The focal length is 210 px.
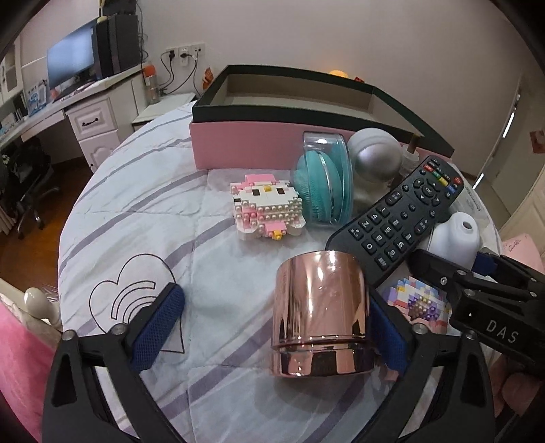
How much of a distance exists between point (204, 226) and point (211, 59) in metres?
1.356

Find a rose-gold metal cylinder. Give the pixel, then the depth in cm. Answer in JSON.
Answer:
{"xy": [320, 314], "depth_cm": 7.2}

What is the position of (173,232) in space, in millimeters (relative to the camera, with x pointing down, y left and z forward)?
(5, 62, 130)

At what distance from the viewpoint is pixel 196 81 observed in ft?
3.503

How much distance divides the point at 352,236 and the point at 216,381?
0.373ft

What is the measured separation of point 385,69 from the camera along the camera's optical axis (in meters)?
1.023

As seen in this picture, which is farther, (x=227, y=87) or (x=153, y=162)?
(x=227, y=87)

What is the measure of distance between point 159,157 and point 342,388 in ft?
0.770

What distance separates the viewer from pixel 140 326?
0.066 metres

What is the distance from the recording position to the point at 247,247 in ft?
0.425

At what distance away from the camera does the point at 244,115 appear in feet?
0.484

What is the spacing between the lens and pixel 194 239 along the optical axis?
0.424 feet

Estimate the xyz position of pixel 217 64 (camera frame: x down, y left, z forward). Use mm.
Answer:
(-998, 315, 1007)

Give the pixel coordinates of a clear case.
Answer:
(324, 187)

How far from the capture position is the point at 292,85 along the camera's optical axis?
0.314m

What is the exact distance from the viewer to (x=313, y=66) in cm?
105.9

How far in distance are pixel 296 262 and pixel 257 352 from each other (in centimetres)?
5.0

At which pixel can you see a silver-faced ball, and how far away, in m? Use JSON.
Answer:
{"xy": [375, 157], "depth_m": 0.129}

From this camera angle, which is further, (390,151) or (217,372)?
(390,151)

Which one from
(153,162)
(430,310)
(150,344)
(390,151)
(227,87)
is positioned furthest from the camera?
(227,87)
